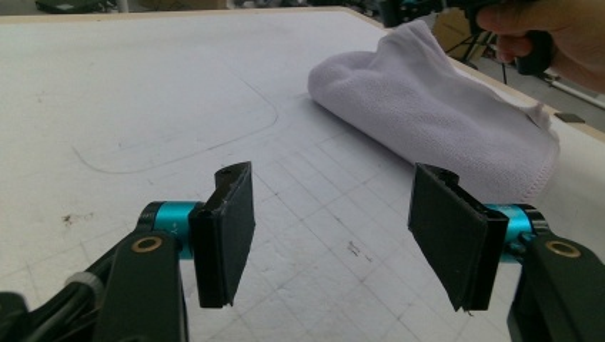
[INFO] nearer the camera, point 210,318 or the towel at 435,114: Point 210,318.
[INFO] larger camera distance point 54,193 or point 298,26: Point 298,26.
[INFO] spatial distance the towel at 435,114 to point 54,193: 9.4 inches.
[INFO] closest between point 210,138 and point 458,36: Point 210,138.
[INFO] line length point 458,36 to point 323,184: 115.8 inches.
[INFO] distance point 298,26 to point 210,318: 16.0 inches.
